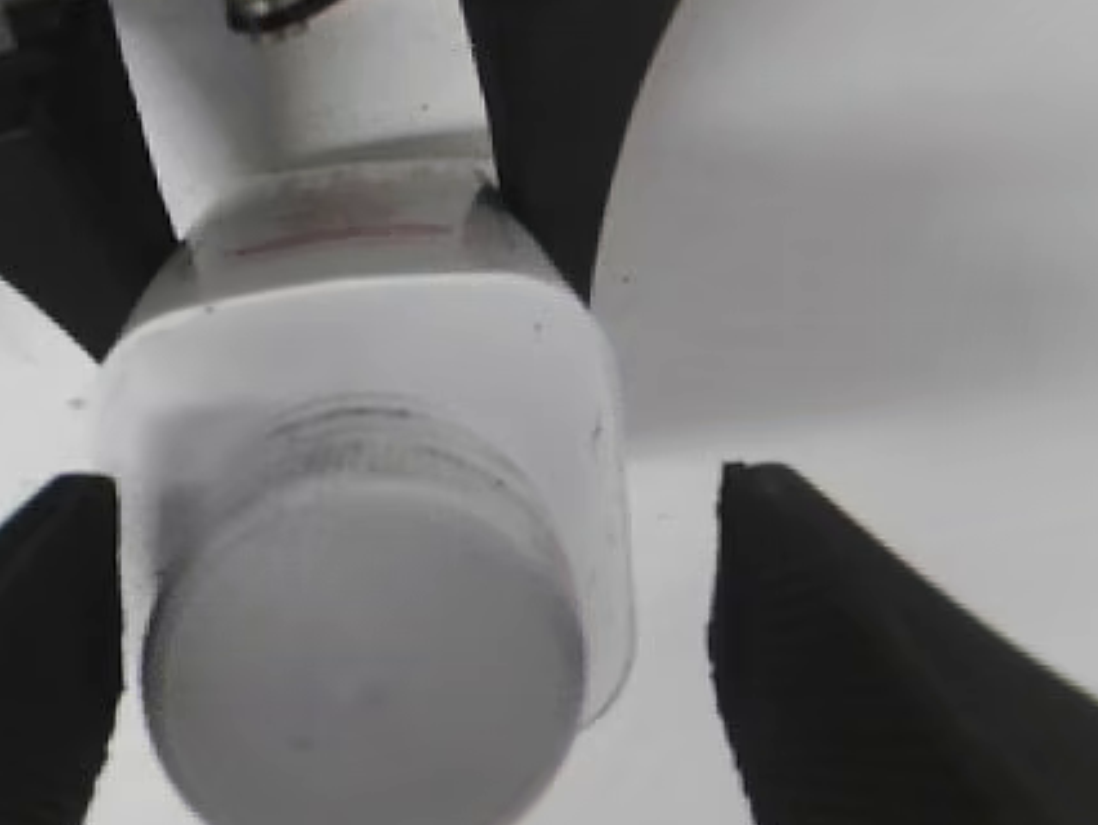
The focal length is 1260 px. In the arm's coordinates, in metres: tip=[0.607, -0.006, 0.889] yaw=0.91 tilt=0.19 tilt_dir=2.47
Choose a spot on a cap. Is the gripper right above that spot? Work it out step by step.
Cap: at (369, 699)
Where the gripper would land: (424, 566)
Error right in the image ≈ -0.005 m
Error up in the image ≈ -0.005 m
Image right, in the arm's axes = (cos(yaw), sin(yaw)) = (cos(0.91), sin(0.91)) = (0.614, 0.790)
Image up, in the arm's axes = (-sin(yaw), cos(yaw)) = (-0.790, 0.614)
Move = error right * image right + error up * image up = -0.005 * (0.614, 0.790) + (-0.005) * (-0.790, 0.614) = (0.001, -0.007) m
Goal = tip + move = (0.607, -0.006) + (0.001, -0.007) = (0.608, -0.013) m
Length of the move = sqrt(0.001^2 + (-0.007)^2) = 0.007 m
Lined up (within 0.02 m)? 0.007 < 0.02, so yes
